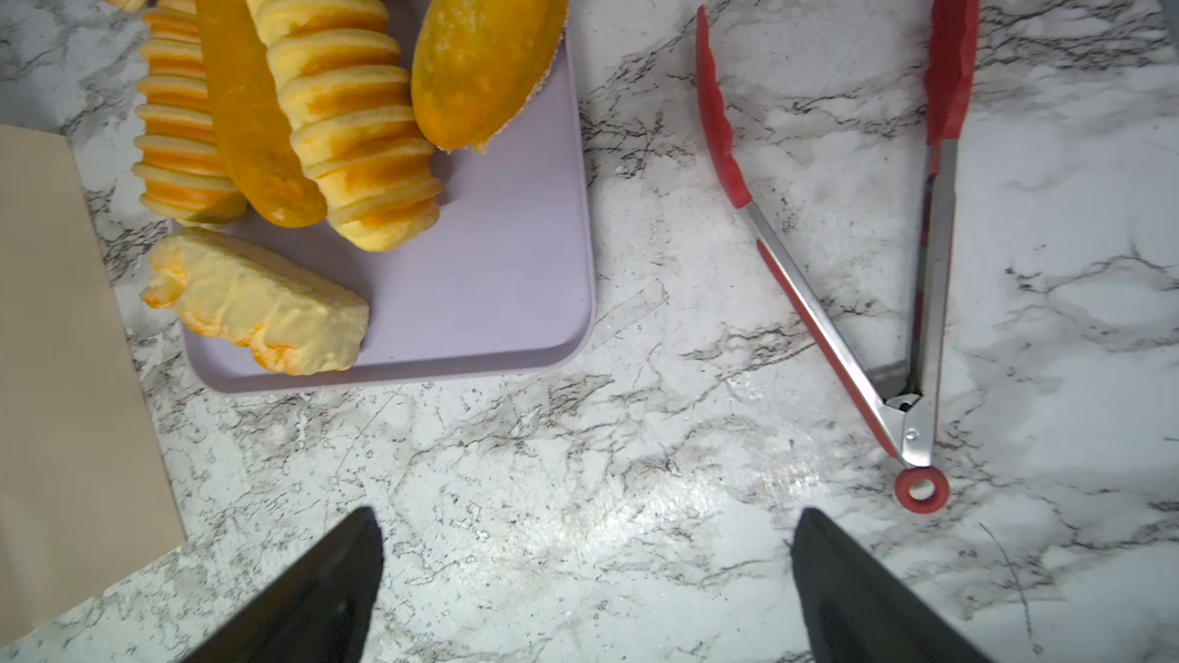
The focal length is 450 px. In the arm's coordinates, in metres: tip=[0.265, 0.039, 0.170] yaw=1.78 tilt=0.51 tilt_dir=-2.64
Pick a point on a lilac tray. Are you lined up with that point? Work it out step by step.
Lilac tray: at (480, 298)
Spot straight below the gripper: (639, 388)
Offset right in the image ≈ -0.093 m
Offset up in the image ≈ 0.047 m
Image right, in the arm's axes = (cos(yaw), sin(yaw)) = (cos(1.78), sin(1.78)) = (-0.208, 0.978)
Image up, in the arm's axes = (-sin(yaw), cos(yaw)) = (-0.978, -0.208)
Move = offset right · image right + offset up · image up = -0.093 · (-0.208, 0.978) + 0.047 · (-0.978, -0.208) = (-0.027, -0.101) m
New position = tip + move = (0.265, 0.039) + (-0.027, -0.101) = (0.238, -0.062) m
Length of the move = √((-0.027)² + (-0.101)²) = 0.105 m
Lined up (within 0.02 m)? 0.105 ≥ 0.02, so no
